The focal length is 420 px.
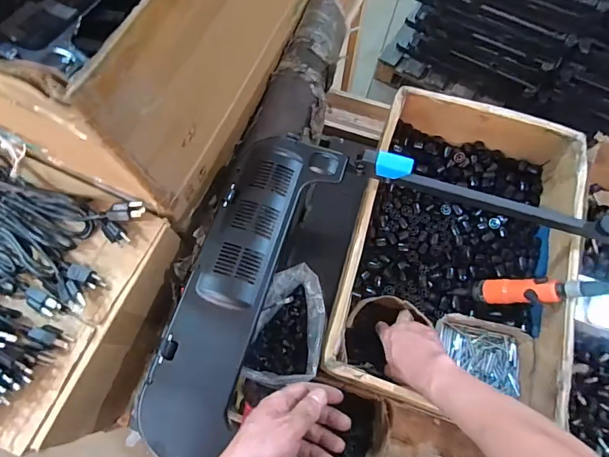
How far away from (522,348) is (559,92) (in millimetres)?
1247

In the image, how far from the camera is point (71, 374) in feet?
1.815

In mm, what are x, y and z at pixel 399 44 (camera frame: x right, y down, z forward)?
(391, -766, 1690)

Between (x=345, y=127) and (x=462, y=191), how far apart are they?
0.328 metres

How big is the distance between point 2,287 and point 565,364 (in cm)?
82.7

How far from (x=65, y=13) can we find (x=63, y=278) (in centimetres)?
38.3

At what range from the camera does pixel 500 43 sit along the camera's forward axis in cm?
145.1

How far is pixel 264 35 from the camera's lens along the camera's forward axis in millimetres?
673

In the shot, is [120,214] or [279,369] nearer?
[120,214]

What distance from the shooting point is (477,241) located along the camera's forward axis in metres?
0.809

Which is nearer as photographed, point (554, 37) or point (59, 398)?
point (59, 398)

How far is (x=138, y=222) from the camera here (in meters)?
0.614

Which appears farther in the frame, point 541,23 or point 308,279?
point 541,23

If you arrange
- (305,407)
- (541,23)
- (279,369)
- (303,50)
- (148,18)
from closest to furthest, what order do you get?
(148,18) < (305,407) < (279,369) < (303,50) < (541,23)

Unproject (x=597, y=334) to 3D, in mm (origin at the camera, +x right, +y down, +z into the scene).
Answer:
(519, 186, 760)

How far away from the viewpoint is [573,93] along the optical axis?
1562mm

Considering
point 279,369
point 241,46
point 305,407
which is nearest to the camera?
point 305,407

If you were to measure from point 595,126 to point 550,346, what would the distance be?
51.20 inches

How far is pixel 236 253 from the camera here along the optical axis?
0.608 meters

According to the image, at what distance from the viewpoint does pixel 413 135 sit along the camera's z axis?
843 mm

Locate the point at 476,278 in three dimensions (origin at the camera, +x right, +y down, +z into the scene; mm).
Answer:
(321, 91, 791)

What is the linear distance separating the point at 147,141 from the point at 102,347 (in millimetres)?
293

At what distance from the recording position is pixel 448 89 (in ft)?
5.411
